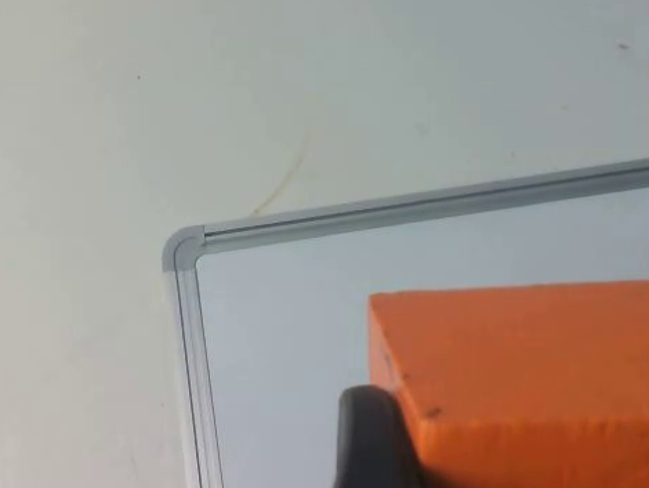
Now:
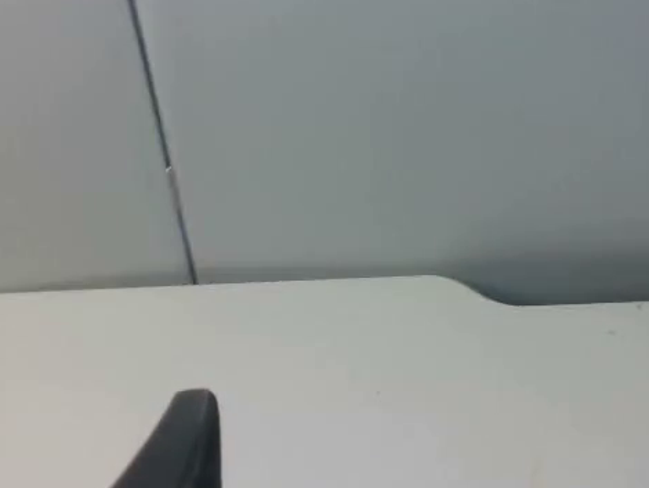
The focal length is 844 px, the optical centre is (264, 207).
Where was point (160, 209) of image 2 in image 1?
out of view
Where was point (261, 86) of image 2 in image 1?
out of view
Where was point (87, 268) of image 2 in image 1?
out of view
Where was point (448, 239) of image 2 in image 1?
out of view
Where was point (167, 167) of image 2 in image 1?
out of view
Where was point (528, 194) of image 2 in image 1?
out of view
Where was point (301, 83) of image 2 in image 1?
out of view
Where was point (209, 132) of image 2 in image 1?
out of view
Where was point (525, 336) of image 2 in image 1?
[302, 0]
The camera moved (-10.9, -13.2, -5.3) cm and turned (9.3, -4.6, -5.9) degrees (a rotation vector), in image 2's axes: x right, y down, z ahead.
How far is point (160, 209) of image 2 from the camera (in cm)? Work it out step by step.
Same point in image 1: out of view, so can't triangulate
Depth by eye ≈ 59.6 cm
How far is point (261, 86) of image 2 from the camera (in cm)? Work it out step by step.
Same point in image 1: out of view, so can't triangulate
Depth by eye ≈ 49.7 cm
